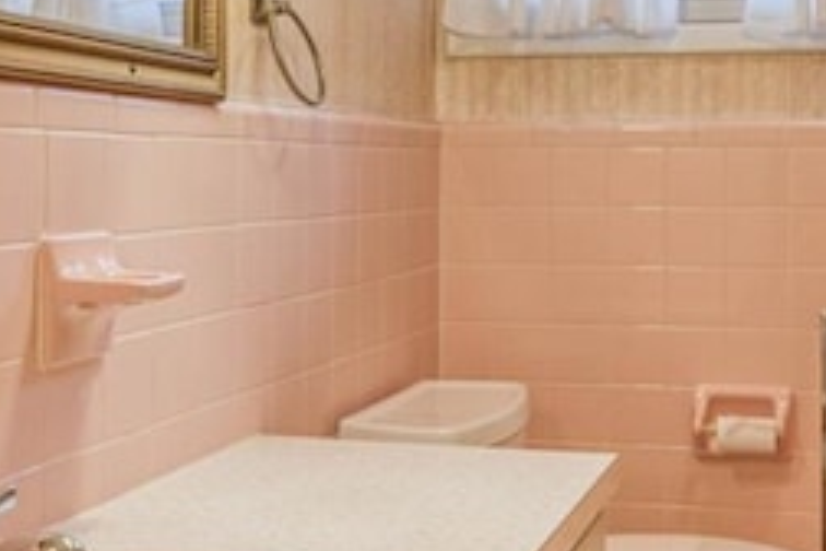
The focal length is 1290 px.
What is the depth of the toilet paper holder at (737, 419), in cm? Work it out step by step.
Opposite edges: (691, 422), (792, 422)
True span ≈ 18.7 cm
Span in pixels = 792 - 691 = 101 px
Depth = focal length * true span / span in pixels = 1290 * 18.7 / 101 = 238.8 cm
